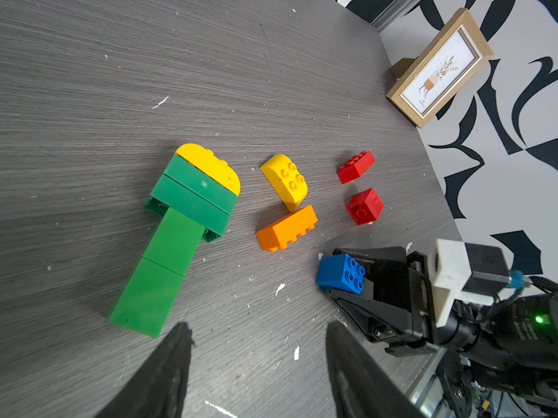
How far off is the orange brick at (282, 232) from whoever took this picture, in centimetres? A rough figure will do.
23 centimetres.
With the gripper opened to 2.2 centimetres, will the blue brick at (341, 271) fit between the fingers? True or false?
False.
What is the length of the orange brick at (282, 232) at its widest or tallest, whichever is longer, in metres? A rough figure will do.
0.07 metres.
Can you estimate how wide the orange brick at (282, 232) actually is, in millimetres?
25 millimetres.
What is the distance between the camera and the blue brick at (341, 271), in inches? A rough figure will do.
10 inches.
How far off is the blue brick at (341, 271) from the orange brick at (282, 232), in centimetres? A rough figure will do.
8 centimetres.
